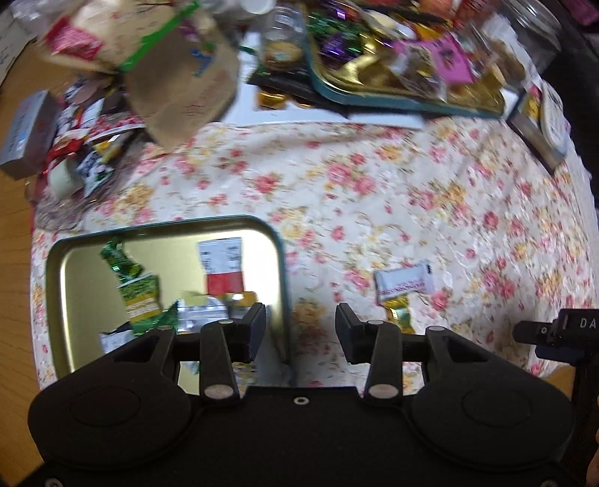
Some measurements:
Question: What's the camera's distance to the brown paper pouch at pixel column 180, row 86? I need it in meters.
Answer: 0.245 meters

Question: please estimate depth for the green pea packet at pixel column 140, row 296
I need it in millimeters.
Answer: 252 millimeters

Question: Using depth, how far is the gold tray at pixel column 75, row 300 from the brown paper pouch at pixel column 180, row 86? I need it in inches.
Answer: 11.2 inches

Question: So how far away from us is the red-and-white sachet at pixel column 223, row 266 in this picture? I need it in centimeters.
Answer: 26.5 centimeters

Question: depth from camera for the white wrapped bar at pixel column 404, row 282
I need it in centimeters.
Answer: 26.3 centimeters

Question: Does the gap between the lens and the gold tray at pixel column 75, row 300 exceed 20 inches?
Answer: no

